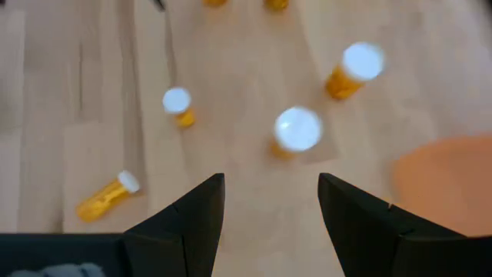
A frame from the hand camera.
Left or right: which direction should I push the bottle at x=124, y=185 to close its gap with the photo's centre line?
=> right
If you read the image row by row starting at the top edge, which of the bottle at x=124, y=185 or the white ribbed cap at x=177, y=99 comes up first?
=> the white ribbed cap
